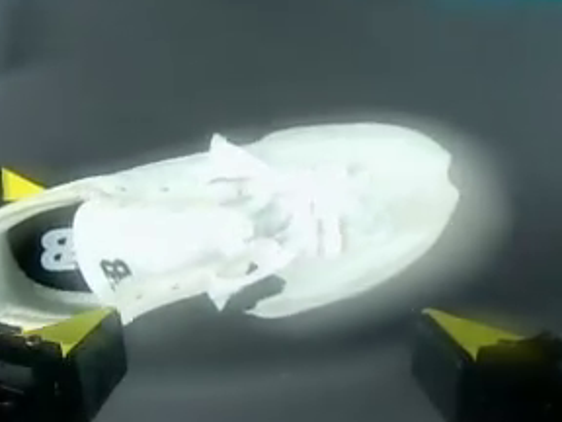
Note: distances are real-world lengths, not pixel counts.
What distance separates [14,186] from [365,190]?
20.5 centimetres

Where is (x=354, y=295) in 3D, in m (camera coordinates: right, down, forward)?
(0.049, 0.058, 0.270)

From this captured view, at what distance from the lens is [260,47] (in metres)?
0.267

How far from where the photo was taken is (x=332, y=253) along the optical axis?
0.193 meters

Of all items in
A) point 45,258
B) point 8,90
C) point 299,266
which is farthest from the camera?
point 8,90

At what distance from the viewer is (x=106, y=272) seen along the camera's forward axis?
0.579ft

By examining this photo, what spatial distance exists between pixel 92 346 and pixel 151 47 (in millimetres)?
234

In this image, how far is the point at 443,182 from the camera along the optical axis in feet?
0.716

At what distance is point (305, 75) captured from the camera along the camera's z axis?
268 mm

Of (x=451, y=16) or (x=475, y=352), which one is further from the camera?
(x=451, y=16)

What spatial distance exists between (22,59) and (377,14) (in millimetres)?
276

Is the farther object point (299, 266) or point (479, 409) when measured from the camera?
point (299, 266)

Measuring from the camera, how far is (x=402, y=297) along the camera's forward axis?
0.272 meters

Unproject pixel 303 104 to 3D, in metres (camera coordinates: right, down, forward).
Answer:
(0.015, -0.071, 0.268)

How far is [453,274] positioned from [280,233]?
0.513ft

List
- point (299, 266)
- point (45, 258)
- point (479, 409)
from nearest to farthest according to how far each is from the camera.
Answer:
point (479, 409), point (299, 266), point (45, 258)

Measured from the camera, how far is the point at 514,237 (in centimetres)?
27.4

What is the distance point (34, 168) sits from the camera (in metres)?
0.263

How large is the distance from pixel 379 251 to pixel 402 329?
9.0 centimetres

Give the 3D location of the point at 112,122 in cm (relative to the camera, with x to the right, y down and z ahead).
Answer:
(-11.7, -5.9, 26.4)

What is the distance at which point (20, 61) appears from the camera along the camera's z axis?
0.261m

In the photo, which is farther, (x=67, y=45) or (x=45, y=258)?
(x=67, y=45)

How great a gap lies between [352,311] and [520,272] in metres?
0.135
